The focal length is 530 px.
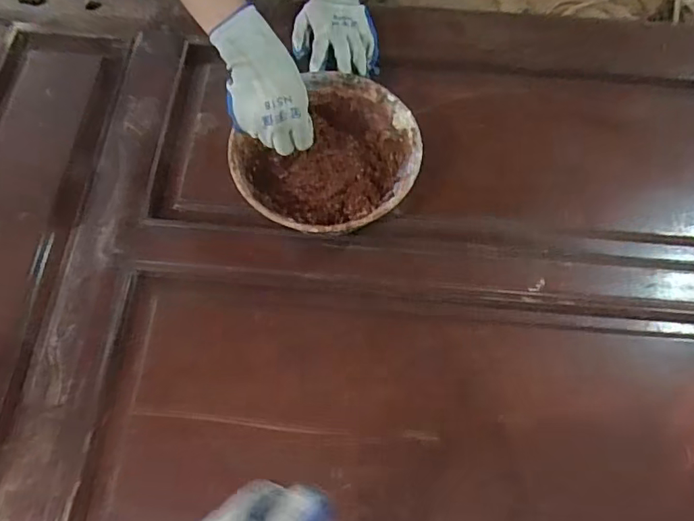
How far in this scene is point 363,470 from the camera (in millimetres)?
535

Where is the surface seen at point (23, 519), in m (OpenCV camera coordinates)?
(-0.309, 0.247, 0.503)

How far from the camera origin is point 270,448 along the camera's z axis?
0.551 metres

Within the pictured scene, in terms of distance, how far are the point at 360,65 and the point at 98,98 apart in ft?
1.158

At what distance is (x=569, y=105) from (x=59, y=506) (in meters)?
0.755

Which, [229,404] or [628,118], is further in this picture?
[628,118]

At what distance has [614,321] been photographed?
1.969 ft

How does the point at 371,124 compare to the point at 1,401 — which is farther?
the point at 371,124

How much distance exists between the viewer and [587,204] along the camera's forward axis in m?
0.666

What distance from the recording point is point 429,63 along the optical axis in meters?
0.724

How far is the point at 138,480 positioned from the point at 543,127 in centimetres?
63.4

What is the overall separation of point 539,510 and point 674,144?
1.680 ft

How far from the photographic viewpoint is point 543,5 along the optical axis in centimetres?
180.7

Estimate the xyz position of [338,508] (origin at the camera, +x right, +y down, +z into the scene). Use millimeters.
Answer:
(-8, 244, 518)

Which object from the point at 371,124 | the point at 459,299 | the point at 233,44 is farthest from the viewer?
the point at 371,124

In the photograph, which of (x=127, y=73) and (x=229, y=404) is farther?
(x=127, y=73)

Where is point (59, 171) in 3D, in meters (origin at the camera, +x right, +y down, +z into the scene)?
(-0.362, -0.113, 0.663)

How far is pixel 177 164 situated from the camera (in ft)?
2.220

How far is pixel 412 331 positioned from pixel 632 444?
0.824 feet

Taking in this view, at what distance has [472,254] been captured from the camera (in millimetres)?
621

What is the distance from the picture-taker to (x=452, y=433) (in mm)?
550

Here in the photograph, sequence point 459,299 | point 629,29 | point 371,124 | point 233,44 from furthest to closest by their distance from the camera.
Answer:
point 629,29 > point 371,124 > point 459,299 > point 233,44

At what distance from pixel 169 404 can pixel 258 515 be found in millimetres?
248
